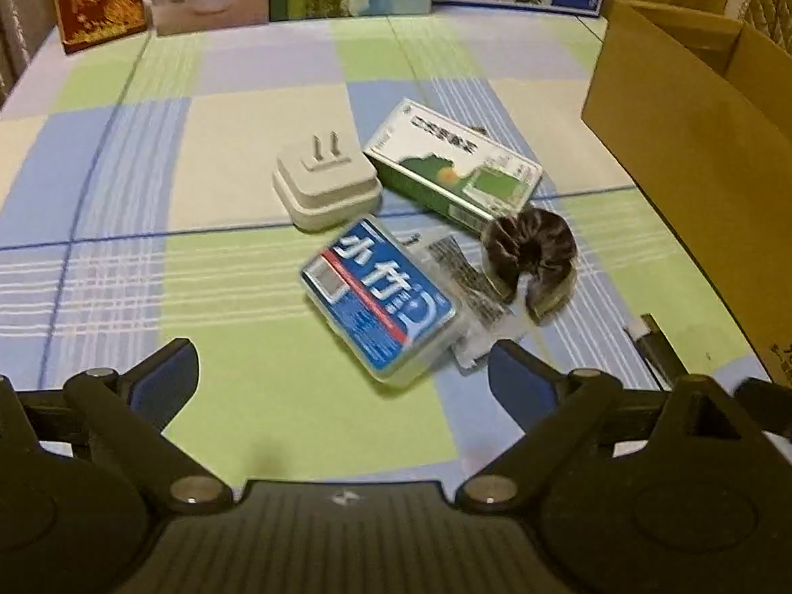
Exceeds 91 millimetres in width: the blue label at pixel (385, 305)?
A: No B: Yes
A: No
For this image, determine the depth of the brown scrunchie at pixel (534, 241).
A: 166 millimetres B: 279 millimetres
B: 279 millimetres
